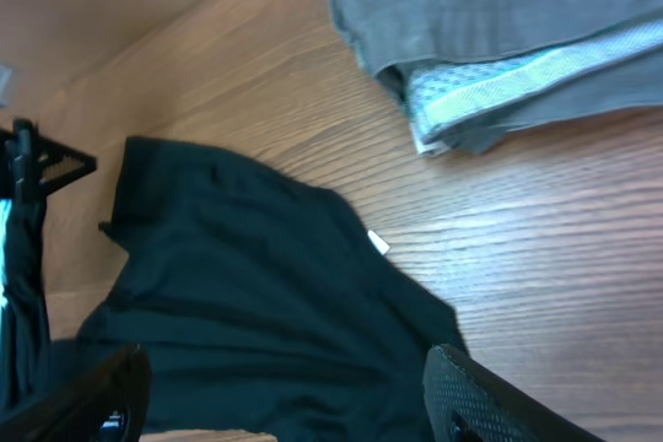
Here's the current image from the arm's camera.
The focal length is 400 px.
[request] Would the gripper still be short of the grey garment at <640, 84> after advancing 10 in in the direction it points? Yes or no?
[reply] No.
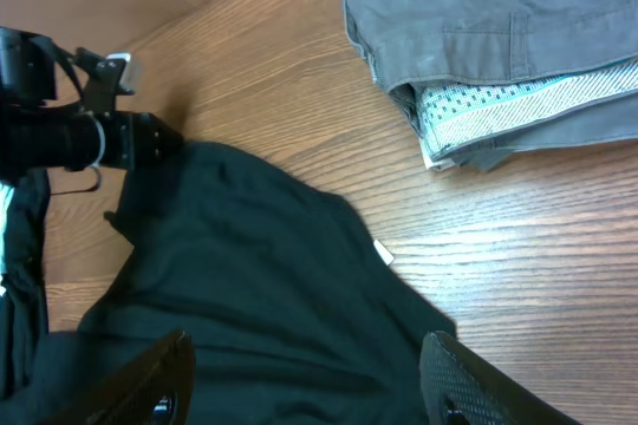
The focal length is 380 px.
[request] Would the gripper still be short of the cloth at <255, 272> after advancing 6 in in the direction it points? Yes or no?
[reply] Yes.
